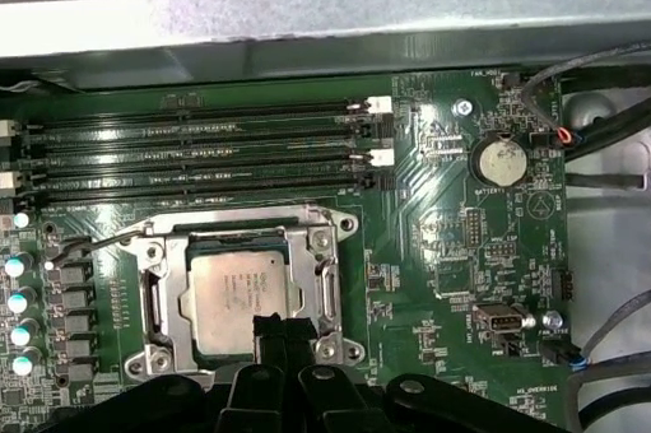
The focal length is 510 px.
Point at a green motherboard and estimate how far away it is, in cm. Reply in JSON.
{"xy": [456, 266], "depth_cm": 21.6}
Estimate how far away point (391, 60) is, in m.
0.18
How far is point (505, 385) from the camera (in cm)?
21.8
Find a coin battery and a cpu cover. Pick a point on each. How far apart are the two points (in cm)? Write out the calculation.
Coin battery: at (501, 161), depth ≈ 20.9 cm
Cpu cover: at (242, 285), depth ≈ 20.7 cm
Difference across the image ≈ 11.9 cm
Depth difference = 20.9 - 20.7 = 0.2 cm
Straight-line distance = √(difference across the image² + depth difference²) = √(11.9² + 0.2²) = 11.9 cm
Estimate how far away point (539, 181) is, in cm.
21.6
